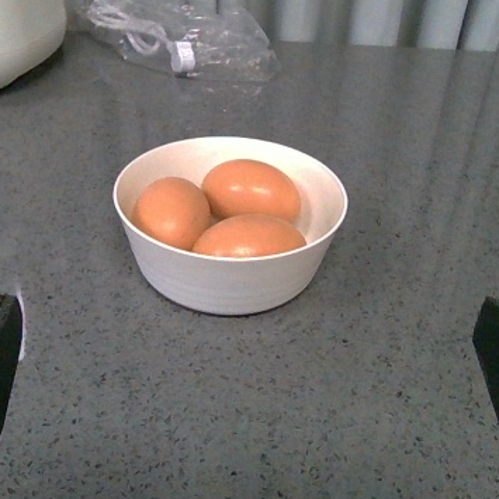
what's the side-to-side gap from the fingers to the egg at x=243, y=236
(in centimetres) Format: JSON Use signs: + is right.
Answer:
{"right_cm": 1.4}
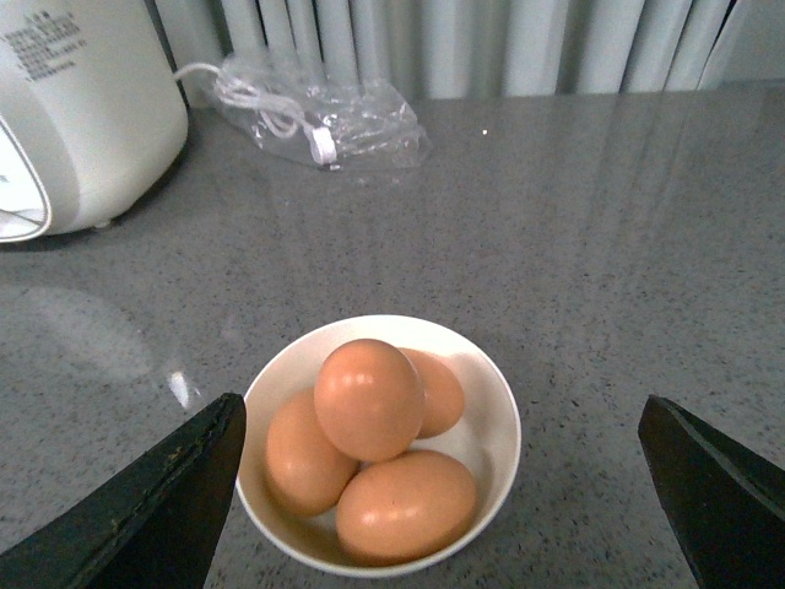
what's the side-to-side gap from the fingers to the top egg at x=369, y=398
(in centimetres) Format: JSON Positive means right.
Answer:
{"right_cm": -1.6}
